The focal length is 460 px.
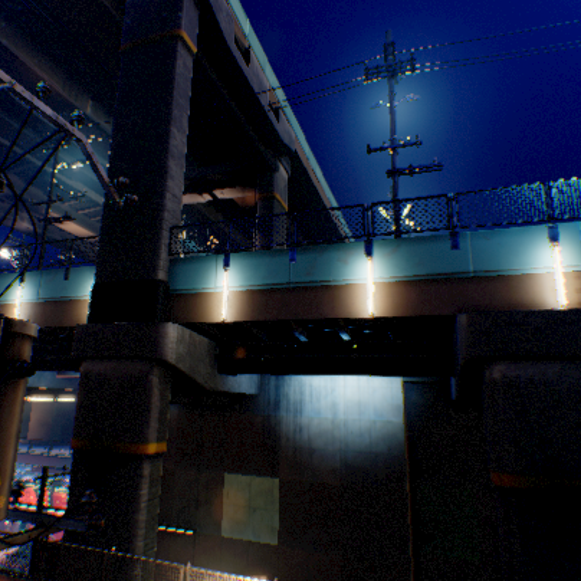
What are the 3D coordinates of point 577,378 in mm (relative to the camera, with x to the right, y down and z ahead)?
(7102, 2209, 12319)

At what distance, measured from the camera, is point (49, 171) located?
3639 centimetres

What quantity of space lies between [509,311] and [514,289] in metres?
1.18

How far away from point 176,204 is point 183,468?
14642 millimetres

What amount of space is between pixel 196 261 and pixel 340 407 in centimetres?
1092

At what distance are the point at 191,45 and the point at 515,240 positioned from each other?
15.6m

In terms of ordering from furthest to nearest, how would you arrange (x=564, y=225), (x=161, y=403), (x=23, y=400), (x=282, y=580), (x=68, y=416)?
1. (x=68, y=416)
2. (x=282, y=580)
3. (x=161, y=403)
4. (x=564, y=225)
5. (x=23, y=400)

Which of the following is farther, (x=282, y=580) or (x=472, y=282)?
(x=282, y=580)

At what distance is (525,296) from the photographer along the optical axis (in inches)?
543

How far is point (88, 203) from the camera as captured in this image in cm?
4309

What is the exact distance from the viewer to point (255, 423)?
24089 millimetres

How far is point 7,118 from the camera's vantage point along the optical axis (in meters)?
27.3

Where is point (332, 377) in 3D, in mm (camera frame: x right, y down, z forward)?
(2035, 4378, 23553)

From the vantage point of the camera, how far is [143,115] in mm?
18683

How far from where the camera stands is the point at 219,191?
36371 mm

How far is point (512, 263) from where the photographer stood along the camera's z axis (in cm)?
1405

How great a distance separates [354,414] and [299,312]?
946cm

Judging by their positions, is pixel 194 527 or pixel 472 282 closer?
pixel 472 282

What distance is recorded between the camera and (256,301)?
16.1m

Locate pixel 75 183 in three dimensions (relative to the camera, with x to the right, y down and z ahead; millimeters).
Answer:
(-19270, -9573, 39302)

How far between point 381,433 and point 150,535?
1152cm

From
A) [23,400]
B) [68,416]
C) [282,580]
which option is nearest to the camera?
[23,400]
